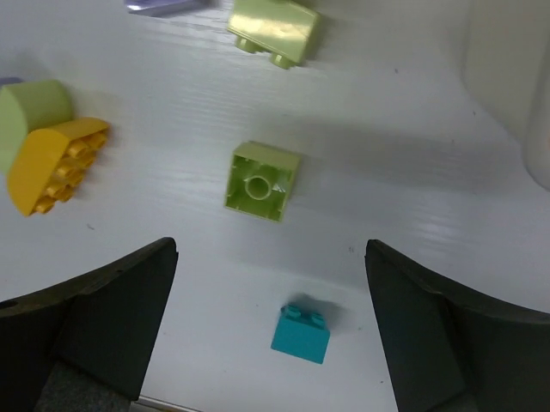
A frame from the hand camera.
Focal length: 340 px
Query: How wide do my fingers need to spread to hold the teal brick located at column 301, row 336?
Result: 1.2in
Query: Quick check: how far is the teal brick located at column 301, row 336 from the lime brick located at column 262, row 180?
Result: 3.7in
